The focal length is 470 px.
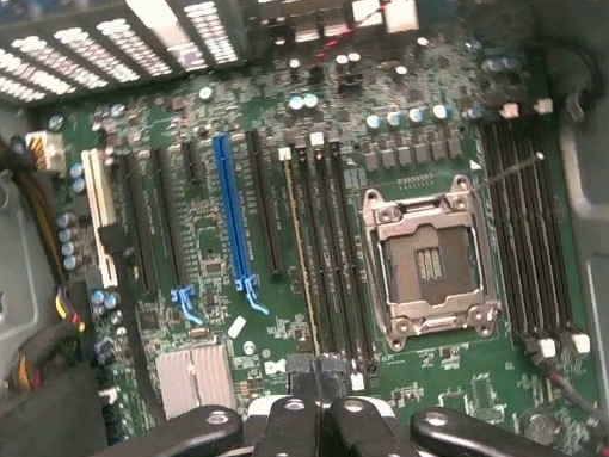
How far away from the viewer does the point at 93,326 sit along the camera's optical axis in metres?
0.300

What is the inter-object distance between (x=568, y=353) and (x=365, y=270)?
0.138 m

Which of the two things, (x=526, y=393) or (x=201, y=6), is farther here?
(x=526, y=393)

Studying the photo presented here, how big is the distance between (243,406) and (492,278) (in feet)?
0.582

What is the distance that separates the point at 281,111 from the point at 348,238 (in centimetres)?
9.0

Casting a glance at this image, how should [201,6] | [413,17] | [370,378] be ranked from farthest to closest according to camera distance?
[370,378], [413,17], [201,6]

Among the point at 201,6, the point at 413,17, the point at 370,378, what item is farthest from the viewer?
the point at 370,378

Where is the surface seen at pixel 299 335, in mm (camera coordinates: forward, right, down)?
(301, -4, 68)

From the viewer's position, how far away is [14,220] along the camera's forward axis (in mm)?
266

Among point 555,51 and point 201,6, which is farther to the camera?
point 555,51

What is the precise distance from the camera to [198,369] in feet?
0.961

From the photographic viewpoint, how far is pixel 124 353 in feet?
0.991

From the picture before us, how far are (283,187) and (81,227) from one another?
134 millimetres

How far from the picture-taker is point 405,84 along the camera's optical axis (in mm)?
295

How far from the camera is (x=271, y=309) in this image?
302 millimetres

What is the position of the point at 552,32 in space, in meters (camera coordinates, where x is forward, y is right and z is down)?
(0.284, 0.149, -0.118)

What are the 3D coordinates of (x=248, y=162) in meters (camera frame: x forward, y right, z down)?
(0.297, -0.035, -0.042)

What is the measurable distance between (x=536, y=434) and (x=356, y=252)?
0.159m

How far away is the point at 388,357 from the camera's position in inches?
11.91

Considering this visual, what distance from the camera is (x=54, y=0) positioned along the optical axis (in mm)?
183

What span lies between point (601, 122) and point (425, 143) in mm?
94

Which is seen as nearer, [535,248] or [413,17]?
[413,17]

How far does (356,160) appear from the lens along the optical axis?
0.297m
